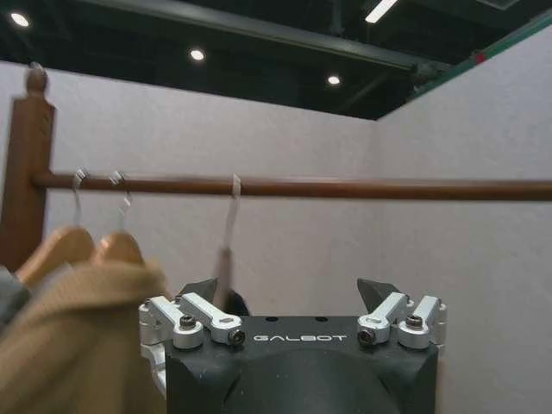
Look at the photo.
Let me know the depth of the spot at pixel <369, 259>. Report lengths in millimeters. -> about 1098 millimeters
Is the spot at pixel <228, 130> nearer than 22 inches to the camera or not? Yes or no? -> no
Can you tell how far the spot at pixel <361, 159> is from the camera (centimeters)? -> about 113.4 centimeters
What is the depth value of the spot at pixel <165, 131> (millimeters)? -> about 942 millimeters
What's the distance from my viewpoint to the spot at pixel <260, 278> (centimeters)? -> about 97.7 centimeters
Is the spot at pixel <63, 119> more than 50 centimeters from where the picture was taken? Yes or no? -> yes
